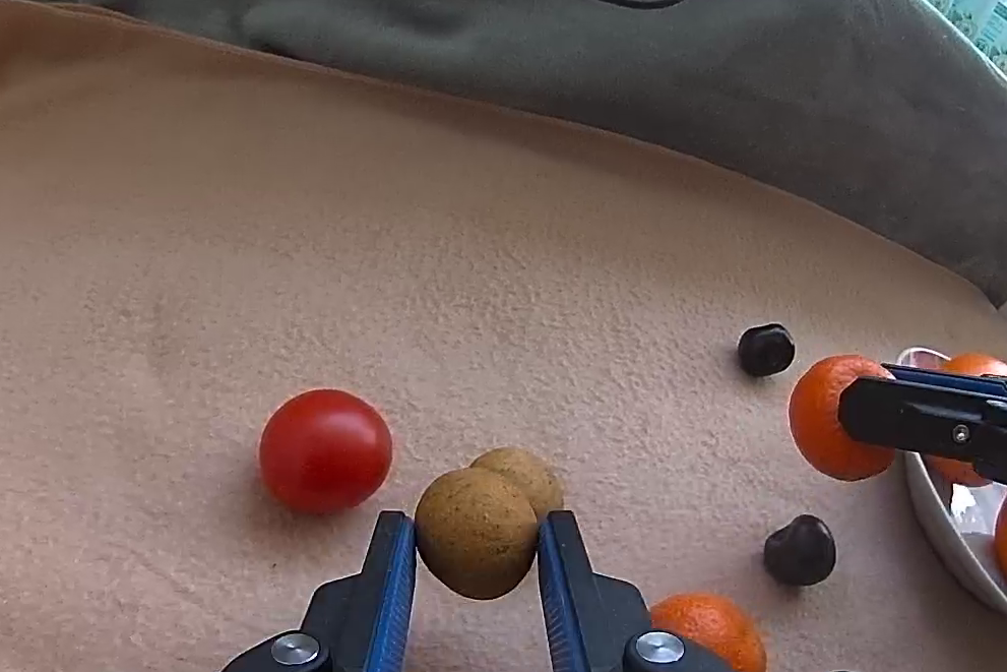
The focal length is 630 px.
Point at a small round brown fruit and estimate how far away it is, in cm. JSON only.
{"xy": [475, 521], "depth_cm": 11.7}
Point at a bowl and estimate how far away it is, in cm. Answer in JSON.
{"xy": [943, 526], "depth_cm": 18.7}
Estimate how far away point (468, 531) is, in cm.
11.7
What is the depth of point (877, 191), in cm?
38.1
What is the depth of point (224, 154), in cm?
23.8
